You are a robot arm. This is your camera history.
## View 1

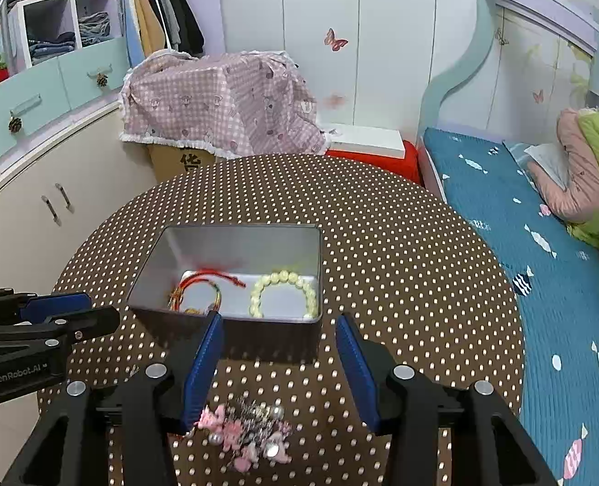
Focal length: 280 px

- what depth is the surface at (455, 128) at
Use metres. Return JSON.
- {"result_m": 1.322}
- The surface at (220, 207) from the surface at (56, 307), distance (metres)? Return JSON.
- {"result_m": 0.262}
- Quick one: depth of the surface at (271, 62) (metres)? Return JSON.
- {"result_m": 1.060}
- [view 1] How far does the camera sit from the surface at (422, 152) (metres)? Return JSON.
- {"result_m": 1.296}
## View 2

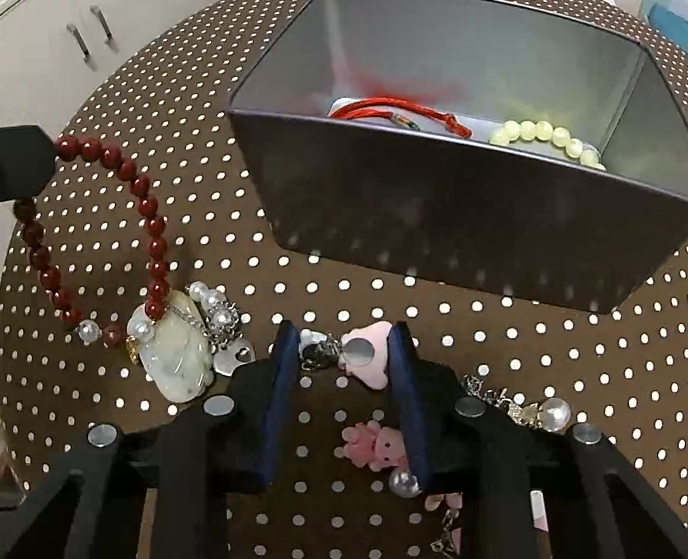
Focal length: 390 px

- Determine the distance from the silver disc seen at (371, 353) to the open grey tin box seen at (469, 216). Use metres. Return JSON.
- {"result_m": 0.052}
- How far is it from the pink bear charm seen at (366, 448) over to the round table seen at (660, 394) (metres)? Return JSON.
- {"result_m": 0.114}
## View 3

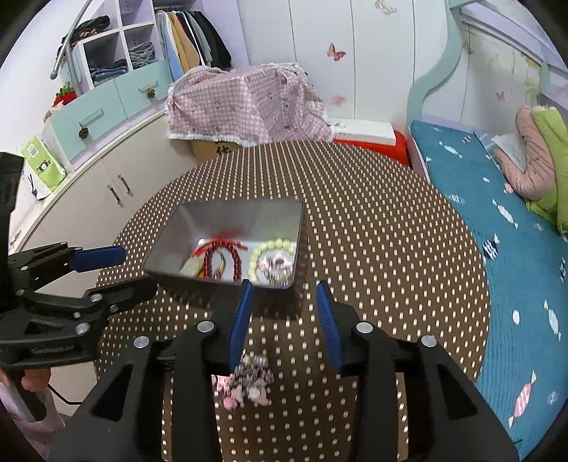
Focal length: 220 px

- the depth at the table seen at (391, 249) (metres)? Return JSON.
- {"result_m": 0.229}
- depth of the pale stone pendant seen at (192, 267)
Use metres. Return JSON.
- {"result_m": 0.232}
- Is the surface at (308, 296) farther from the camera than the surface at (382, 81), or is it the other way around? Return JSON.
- {"result": "surface at (382, 81)"}
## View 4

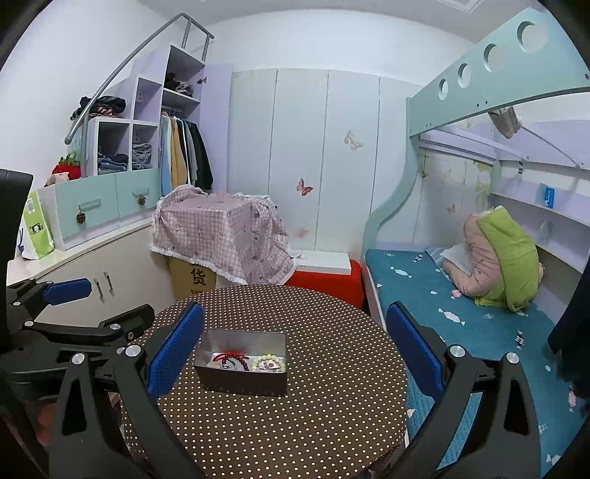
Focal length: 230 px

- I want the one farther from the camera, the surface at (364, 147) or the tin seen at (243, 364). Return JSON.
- {"result": "surface at (364, 147)"}
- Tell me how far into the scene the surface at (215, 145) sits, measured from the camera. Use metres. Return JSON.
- {"result_m": 1.585}
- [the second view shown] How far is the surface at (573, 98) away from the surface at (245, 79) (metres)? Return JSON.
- {"result_m": 0.143}
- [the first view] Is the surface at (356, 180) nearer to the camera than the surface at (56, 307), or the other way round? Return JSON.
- {"result": "surface at (56, 307)"}
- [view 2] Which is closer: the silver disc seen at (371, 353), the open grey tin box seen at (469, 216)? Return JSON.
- {"result": "open grey tin box"}
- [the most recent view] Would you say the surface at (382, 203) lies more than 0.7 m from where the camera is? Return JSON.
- {"result": true}
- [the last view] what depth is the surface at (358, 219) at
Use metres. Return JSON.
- {"result_m": 1.687}
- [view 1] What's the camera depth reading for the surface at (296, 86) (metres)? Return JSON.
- {"result_m": 1.162}
